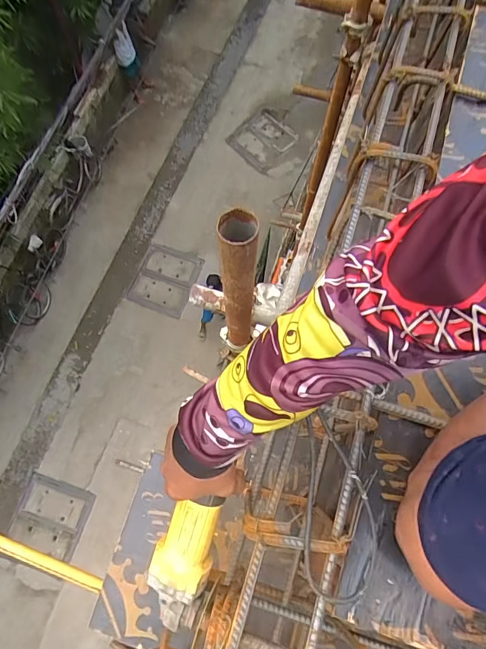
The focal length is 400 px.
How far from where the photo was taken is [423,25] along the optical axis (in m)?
1.019

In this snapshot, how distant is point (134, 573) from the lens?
2.337 ft

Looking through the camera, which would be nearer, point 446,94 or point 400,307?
point 400,307

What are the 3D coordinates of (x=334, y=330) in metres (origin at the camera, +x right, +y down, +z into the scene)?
(0.063, 0.004, 0.277)

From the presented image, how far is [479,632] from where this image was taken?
468mm

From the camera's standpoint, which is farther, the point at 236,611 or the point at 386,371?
the point at 236,611

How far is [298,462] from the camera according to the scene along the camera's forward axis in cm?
76.6

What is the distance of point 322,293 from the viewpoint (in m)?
0.285

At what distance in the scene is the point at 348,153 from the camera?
1.014 metres

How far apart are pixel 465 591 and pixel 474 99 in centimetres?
74.0

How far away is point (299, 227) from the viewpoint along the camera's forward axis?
2389mm

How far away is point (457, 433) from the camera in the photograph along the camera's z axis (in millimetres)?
439

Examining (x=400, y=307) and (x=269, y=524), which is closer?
(x=400, y=307)

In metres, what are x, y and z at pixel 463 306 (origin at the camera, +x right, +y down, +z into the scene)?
(0.114, -0.009, 0.209)

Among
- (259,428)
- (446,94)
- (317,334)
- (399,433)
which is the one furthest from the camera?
(446,94)

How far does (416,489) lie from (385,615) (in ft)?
0.531

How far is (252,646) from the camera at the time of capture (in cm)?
45.2

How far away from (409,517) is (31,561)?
6.811ft

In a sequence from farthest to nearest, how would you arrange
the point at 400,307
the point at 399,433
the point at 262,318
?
the point at 262,318 → the point at 399,433 → the point at 400,307

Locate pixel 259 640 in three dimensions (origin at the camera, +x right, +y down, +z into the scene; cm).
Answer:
(1.9, 35.6, 45.6)

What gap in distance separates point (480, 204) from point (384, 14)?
5.011 ft

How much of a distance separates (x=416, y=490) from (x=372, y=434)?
9.3cm

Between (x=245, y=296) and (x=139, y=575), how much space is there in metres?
0.528
